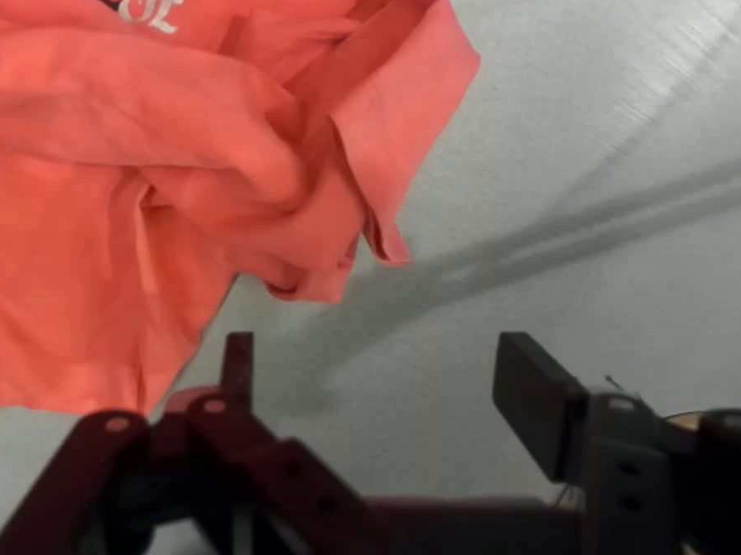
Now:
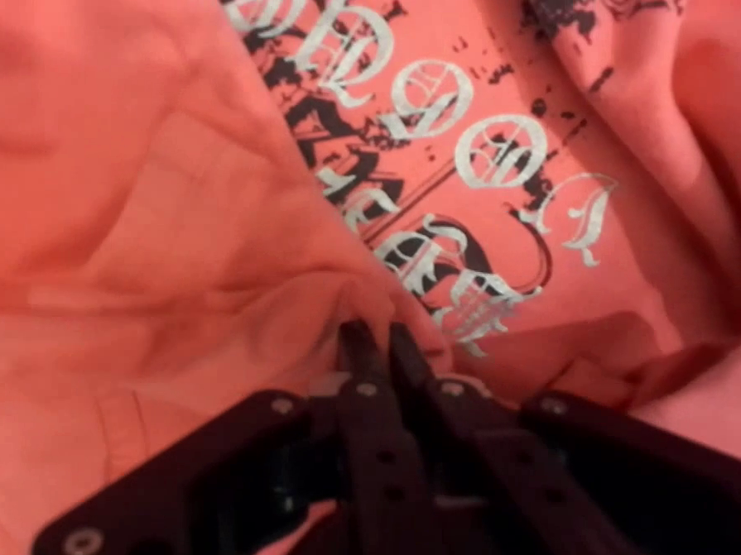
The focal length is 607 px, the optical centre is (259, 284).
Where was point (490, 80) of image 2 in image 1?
out of view
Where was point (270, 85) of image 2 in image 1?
out of view
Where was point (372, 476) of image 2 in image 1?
on the gripper
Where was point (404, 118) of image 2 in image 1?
out of view
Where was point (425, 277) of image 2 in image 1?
out of view
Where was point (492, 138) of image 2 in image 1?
out of view
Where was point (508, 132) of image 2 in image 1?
out of view
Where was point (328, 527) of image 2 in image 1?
on the gripper
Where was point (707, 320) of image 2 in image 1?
out of view
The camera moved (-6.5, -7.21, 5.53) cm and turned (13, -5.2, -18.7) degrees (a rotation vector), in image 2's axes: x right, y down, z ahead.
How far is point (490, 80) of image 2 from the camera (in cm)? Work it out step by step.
Same point in image 1: out of view, so can't triangulate
Depth by eye ≈ 17.0 cm
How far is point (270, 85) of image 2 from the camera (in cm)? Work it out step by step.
Same point in image 1: out of view, so can't triangulate
Depth by eye ≈ 17.2 cm
